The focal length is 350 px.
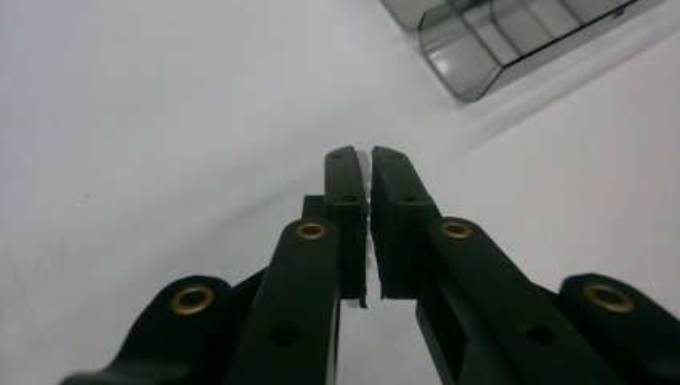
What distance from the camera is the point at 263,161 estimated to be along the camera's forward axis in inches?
8.01

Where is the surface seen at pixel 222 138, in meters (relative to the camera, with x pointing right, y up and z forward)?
(-0.070, 0.032, 0.206)

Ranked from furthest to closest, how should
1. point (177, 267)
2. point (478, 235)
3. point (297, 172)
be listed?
1. point (297, 172)
2. point (177, 267)
3. point (478, 235)

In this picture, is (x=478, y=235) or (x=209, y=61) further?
(x=209, y=61)

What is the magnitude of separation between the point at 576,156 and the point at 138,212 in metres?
0.264

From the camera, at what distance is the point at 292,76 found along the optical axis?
0.222m

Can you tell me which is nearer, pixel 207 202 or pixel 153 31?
pixel 207 202

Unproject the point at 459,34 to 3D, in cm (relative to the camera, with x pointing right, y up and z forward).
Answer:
(6.7, 8.9, 19.5)

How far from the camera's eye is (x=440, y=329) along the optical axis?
73 mm

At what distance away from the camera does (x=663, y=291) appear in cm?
19.6

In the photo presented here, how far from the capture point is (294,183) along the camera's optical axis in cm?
20.1

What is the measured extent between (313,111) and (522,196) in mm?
136

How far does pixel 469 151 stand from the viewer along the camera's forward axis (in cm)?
21.5

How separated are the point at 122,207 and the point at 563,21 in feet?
1.039

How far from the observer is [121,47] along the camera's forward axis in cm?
22.0

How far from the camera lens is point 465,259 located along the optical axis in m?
0.067

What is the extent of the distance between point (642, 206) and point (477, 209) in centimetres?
10.5

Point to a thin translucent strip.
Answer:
(368, 206)
